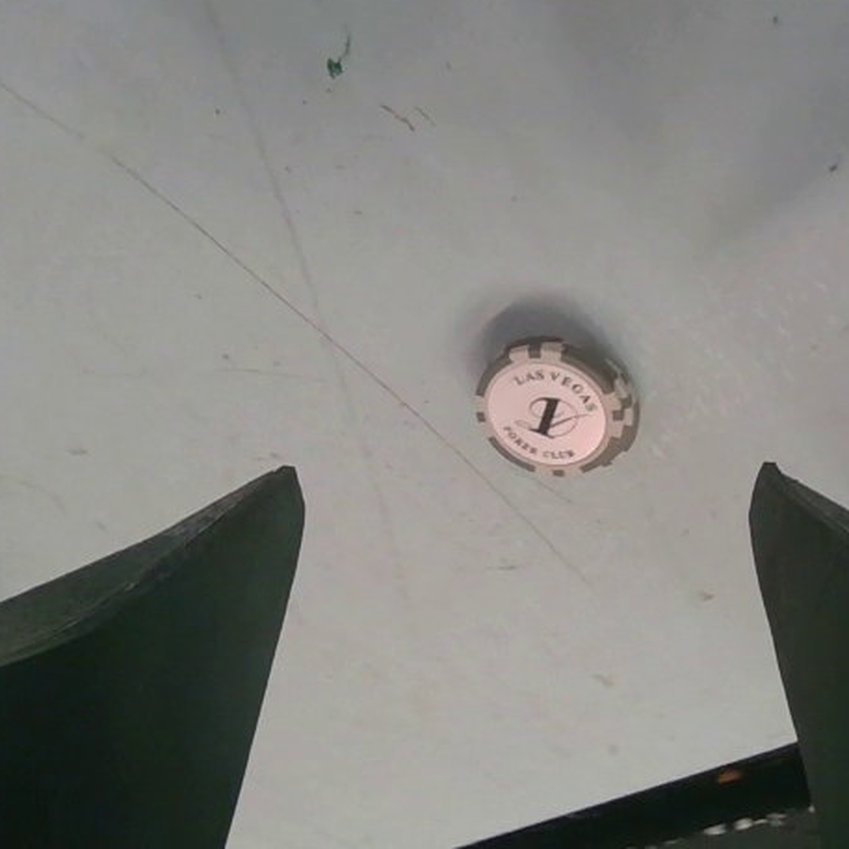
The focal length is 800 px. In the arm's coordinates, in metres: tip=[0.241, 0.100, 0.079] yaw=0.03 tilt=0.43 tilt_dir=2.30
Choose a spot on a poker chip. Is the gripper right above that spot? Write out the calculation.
Poker chip: pixel (556, 394)
Going straight down, the gripper lands at: (603, 325)
Offset right in the picture ~ -0.008 m
Offset up in the picture ~ -0.015 m
Picture right, in the arm's axes = (cos(yaw), sin(yaw)) = (cos(0.03), sin(0.03)) = (1.000, 0.030)
Picture up, in the arm's axes = (-sin(yaw), cos(yaw)) = (-0.030, 1.000)
Move = offset right * picture right + offset up * picture up = -0.008 * (1.000, 0.030) + (-0.015) * (-0.030, 1.000) = (-0.008, -0.015) m
Target = tip + move = (0.241, 0.100) + (-0.008, -0.015) = (0.233, 0.085) m
Length of the move = sqrt((-0.008)**2 + (-0.015)**2) = 0.017 m
Lined up (within 0.02 m)? 0.017 < 0.02, so yes
